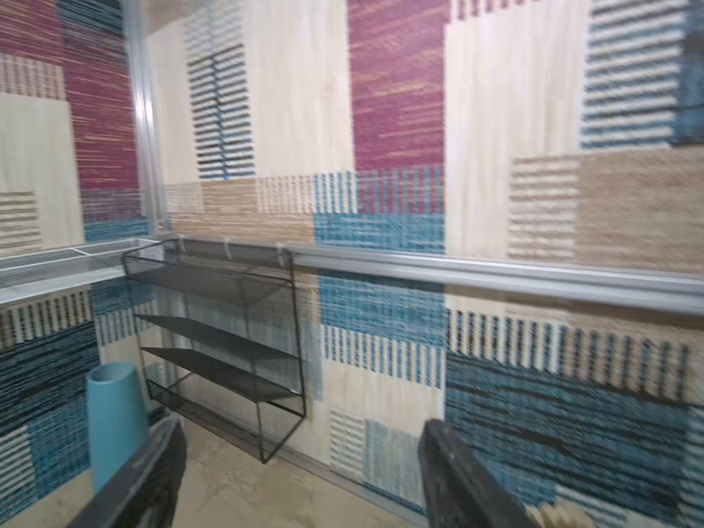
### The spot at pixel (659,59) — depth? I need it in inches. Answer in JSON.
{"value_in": 14.9}

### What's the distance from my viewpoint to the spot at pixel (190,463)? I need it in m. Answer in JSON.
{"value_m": 0.657}

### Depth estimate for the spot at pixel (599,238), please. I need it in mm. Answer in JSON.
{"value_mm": 438}

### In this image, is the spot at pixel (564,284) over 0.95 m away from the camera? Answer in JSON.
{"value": false}

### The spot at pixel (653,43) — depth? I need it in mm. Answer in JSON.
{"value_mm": 378}

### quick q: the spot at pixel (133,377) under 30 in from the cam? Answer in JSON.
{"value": true}

